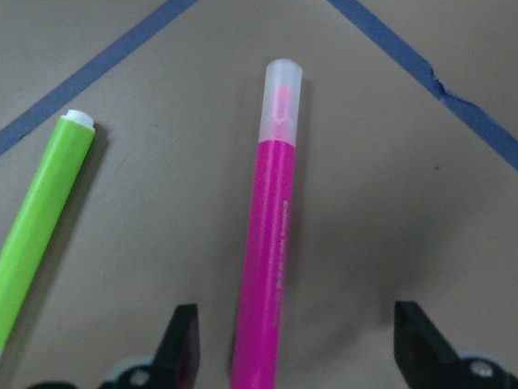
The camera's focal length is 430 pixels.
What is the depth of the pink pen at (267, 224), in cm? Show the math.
Actual size ≈ 1.5 cm
Edge pixels: (249, 223), (288, 226)
Size in the image = √((288 - 249)² + (226 - 223)²) = 39 px
Depth = focal length × actual size / size in the image = 430 × 1.5 / 39 = 16.5 cm
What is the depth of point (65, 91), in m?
0.195
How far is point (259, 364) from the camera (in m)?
0.149
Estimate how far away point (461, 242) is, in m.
0.166
